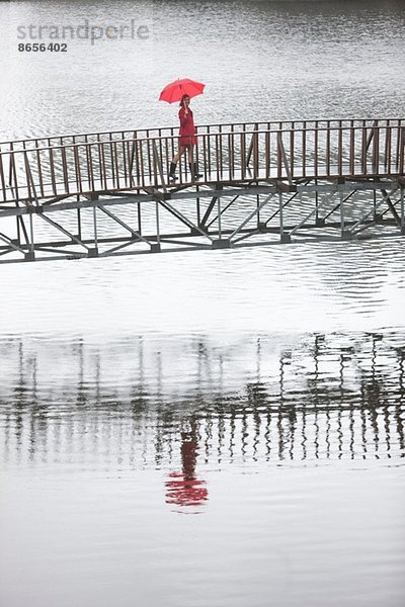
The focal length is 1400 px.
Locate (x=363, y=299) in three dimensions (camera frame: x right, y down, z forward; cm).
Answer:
(550, -12, 4750)

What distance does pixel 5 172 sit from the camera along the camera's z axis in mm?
68875

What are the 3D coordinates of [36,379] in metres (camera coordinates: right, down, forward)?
(-4.63, 2.14, 39.03)

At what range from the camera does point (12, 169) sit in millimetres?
38031

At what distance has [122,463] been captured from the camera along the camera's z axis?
3316 centimetres

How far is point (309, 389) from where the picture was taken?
1507 inches

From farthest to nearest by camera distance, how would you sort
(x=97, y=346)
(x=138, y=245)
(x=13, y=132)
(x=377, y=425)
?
(x=13, y=132) → (x=138, y=245) → (x=97, y=346) → (x=377, y=425)

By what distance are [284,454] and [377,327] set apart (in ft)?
37.6

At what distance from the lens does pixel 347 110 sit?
77.1 metres

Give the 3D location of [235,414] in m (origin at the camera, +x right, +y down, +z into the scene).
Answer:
(0.86, 2.89, 36.44)

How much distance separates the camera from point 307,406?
37.0 meters

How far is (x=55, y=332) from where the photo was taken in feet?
145

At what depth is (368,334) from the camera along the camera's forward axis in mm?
43312

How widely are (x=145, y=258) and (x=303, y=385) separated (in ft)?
55.0

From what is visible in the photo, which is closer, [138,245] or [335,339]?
[335,339]

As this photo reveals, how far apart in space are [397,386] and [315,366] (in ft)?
8.84

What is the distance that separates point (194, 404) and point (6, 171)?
33269 millimetres

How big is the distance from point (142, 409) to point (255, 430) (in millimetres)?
3346

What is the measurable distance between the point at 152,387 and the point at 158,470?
583 cm

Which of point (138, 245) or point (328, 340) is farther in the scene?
point (138, 245)

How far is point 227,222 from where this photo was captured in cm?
5619

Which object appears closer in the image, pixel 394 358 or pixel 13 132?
pixel 394 358

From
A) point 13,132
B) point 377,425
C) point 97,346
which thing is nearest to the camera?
point 377,425
